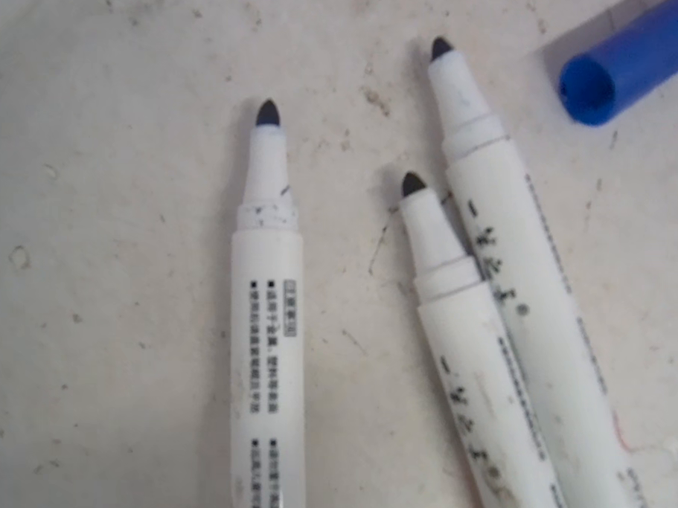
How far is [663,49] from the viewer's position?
10.9 centimetres

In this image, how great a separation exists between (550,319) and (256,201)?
0.188ft

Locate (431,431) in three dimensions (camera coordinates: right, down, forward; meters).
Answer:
(0.018, 0.034, 0.101)

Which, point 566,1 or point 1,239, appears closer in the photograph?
point 1,239

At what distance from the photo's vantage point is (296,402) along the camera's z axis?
0.088 meters

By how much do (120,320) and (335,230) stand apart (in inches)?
1.83

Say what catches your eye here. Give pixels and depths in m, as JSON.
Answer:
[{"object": "white pen", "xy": [266, 387], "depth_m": 0.086}, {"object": "blue pen cap", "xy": [656, 47], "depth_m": 0.109}]

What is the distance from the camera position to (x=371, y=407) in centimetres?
10.0

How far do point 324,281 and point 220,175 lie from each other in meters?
0.029

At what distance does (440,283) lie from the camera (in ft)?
0.314

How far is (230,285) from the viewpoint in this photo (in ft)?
0.326

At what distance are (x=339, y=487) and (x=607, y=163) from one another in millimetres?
84

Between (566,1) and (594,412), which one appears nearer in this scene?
(594,412)

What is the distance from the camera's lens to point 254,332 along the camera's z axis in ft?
0.289

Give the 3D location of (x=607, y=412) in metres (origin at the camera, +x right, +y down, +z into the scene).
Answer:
(0.048, 0.027, 0.095)

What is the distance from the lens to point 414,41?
114mm

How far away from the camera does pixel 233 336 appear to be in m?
0.090
